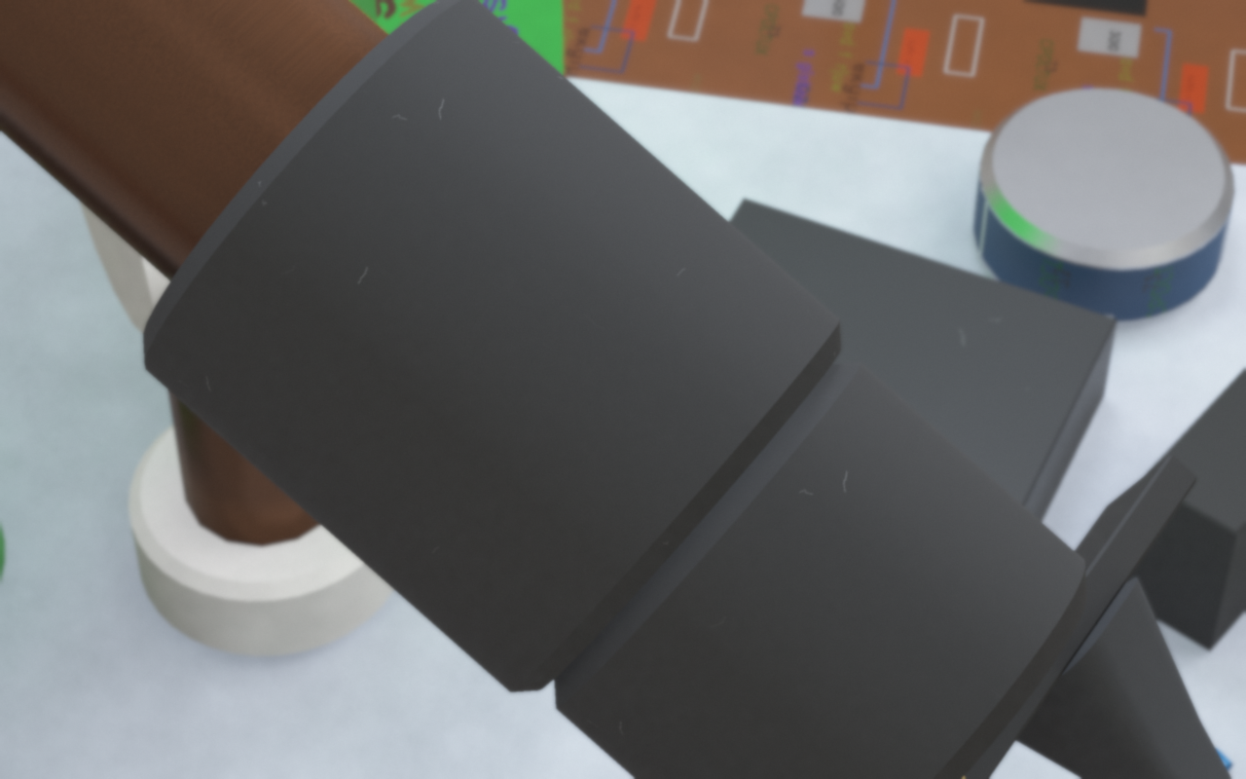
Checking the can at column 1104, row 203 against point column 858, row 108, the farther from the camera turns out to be point column 858, row 108.
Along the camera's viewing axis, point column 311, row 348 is 17.1 inches out.
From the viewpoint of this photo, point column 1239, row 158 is 88.5 inches away.
